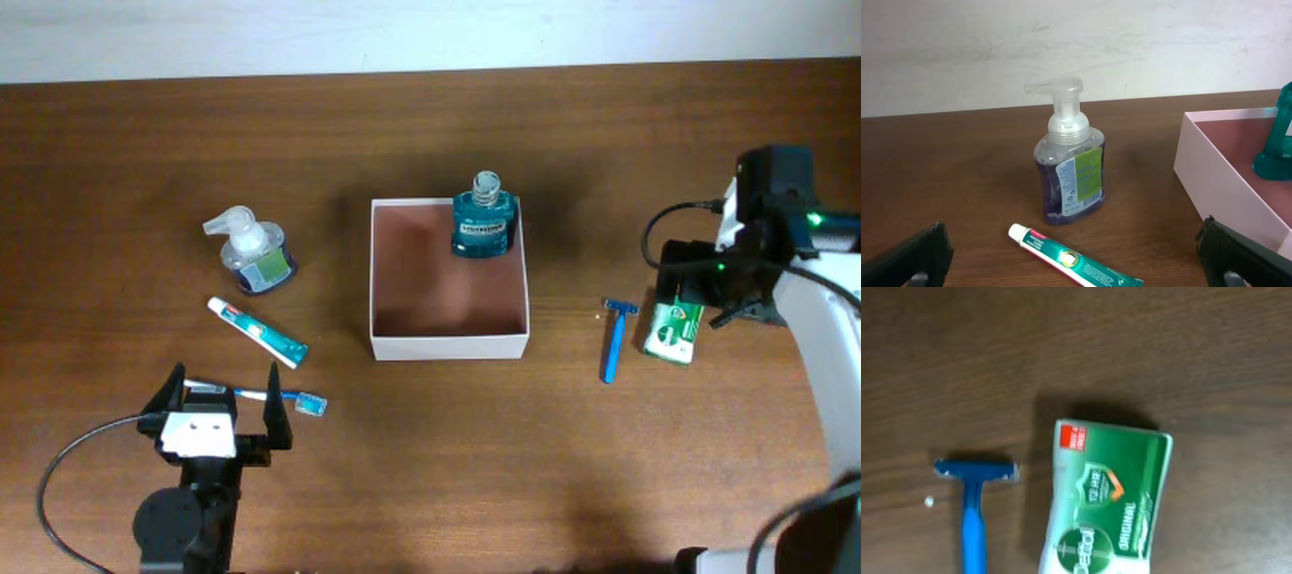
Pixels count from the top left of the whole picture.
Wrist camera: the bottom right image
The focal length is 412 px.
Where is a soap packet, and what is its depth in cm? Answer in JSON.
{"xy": [1105, 512], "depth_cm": 19.7}
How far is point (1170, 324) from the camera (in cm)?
20.7
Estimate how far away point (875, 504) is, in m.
0.225
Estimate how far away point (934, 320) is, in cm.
20.7
